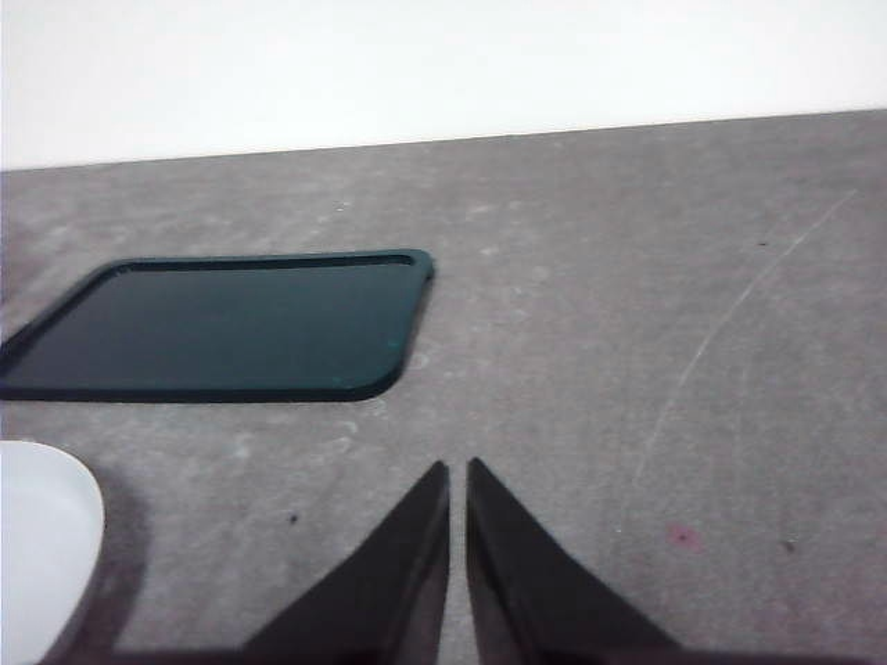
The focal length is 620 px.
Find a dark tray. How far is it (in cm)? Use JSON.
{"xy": [306, 326], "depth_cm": 39.1}
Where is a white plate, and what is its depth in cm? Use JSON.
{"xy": [53, 511], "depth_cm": 28.0}
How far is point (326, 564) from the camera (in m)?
0.248
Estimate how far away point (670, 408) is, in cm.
30.1
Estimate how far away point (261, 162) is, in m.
0.695
